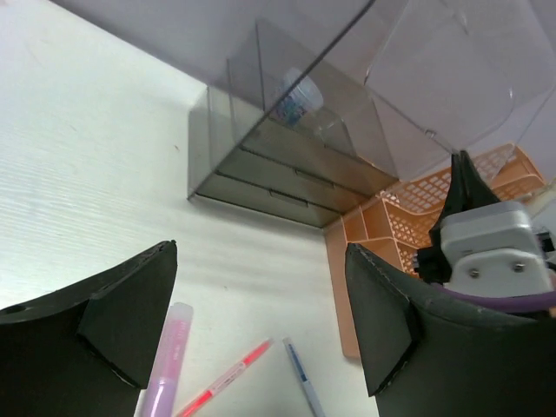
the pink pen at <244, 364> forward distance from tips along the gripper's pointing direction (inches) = 0.8
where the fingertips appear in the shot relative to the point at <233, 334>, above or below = above
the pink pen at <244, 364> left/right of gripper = left
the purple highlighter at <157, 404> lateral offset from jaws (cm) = 8.9 left
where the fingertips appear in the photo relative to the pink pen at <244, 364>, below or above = above
